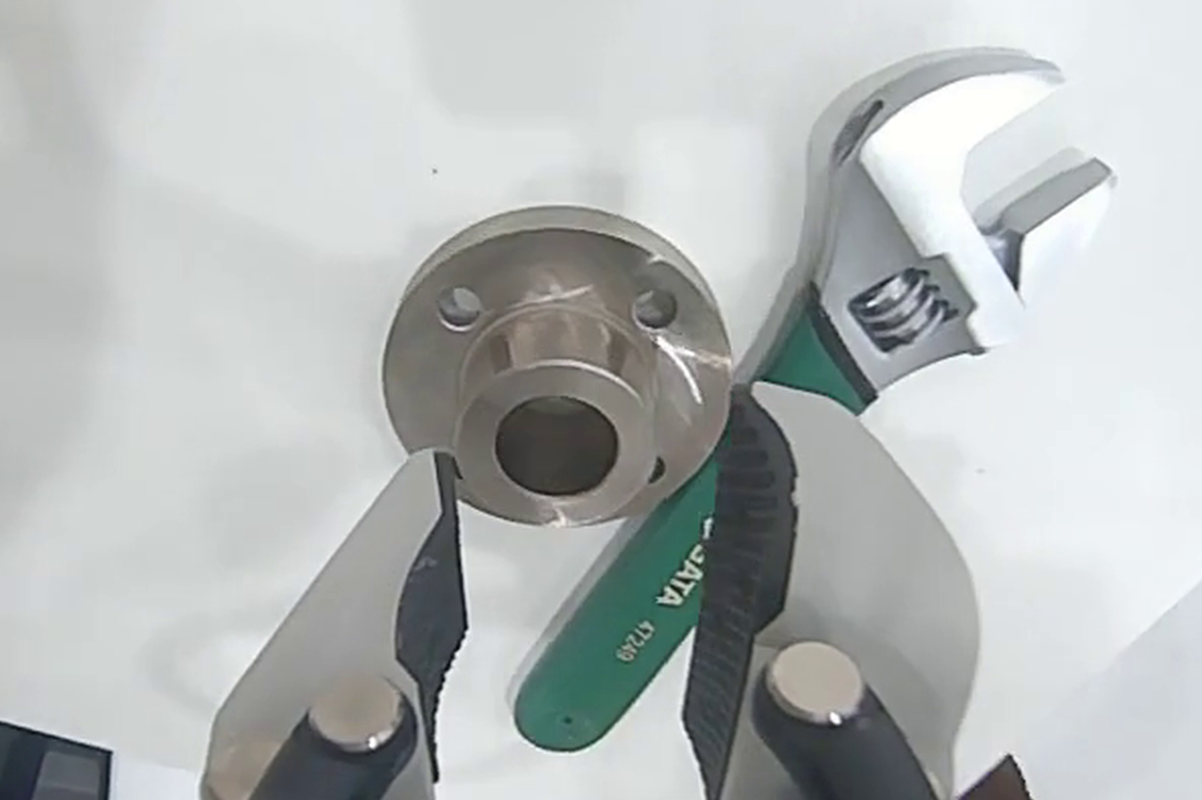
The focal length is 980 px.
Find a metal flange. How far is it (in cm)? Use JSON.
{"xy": [553, 356], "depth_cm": 13.9}
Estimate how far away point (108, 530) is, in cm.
18.5
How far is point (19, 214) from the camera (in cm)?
14.8
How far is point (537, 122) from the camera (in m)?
0.14
